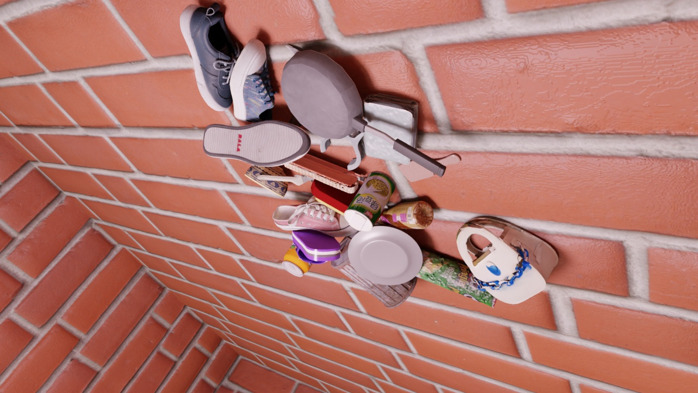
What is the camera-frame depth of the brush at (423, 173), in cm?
97.5
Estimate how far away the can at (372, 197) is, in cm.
107.6
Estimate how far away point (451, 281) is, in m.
1.16
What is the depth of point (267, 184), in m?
1.23
